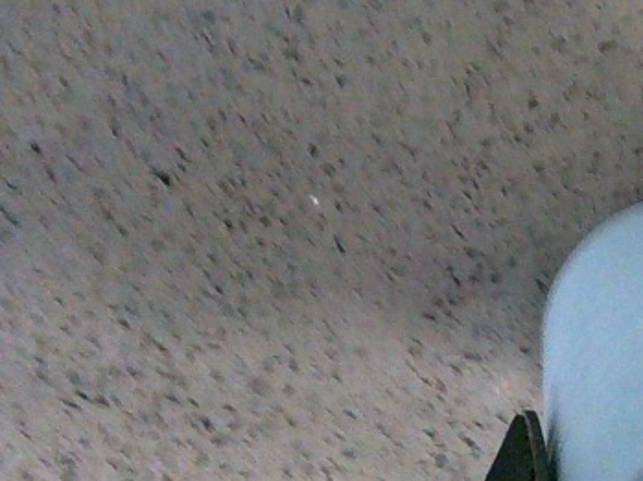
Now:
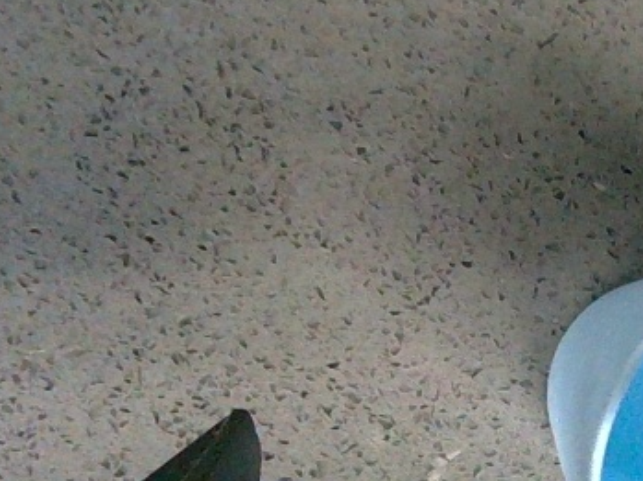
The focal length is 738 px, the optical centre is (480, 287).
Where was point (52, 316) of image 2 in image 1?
out of view
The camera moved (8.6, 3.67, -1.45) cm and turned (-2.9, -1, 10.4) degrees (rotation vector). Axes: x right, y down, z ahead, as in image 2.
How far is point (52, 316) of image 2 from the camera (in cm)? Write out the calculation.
In image 1: out of view, so can't triangulate
Estimated depth ~ 17.3 cm
